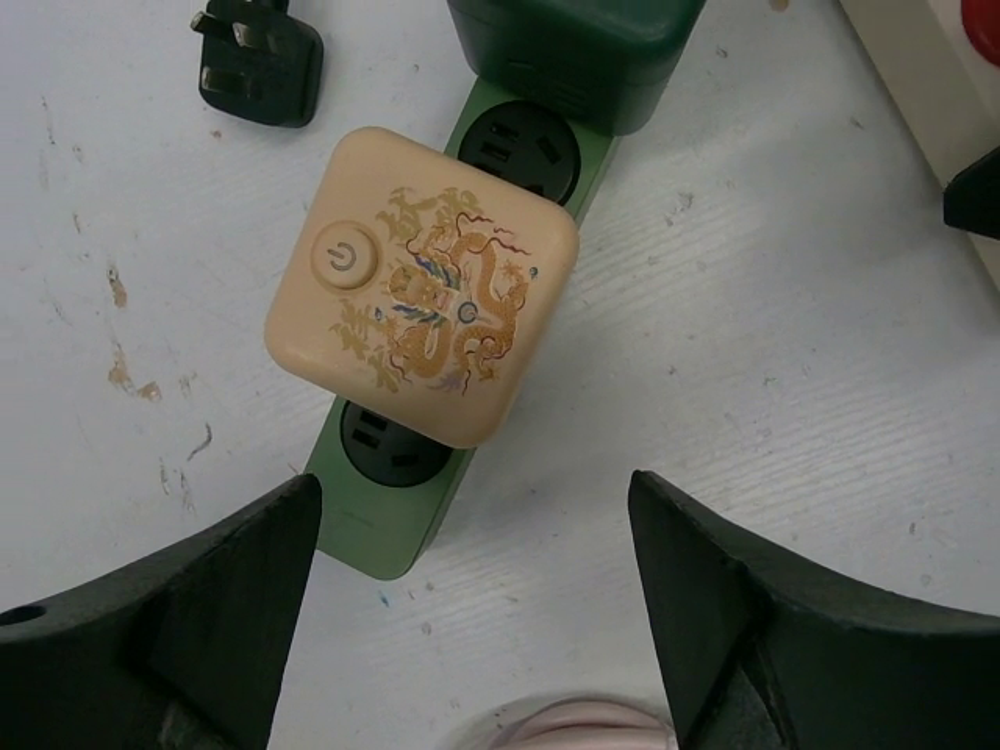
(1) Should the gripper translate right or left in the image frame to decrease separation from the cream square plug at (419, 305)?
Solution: left
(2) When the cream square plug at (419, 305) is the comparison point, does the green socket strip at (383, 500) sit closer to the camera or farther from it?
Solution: farther
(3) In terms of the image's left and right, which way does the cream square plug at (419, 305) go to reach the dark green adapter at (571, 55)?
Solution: right
